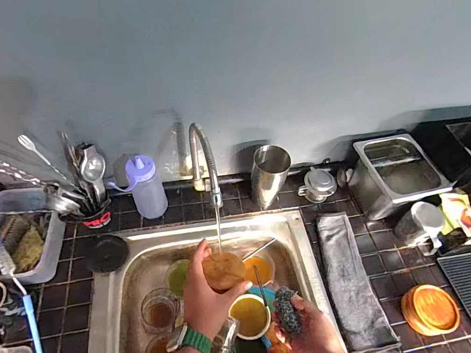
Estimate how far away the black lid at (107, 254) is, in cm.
67.0
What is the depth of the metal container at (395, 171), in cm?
74.8
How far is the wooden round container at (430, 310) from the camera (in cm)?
62.5
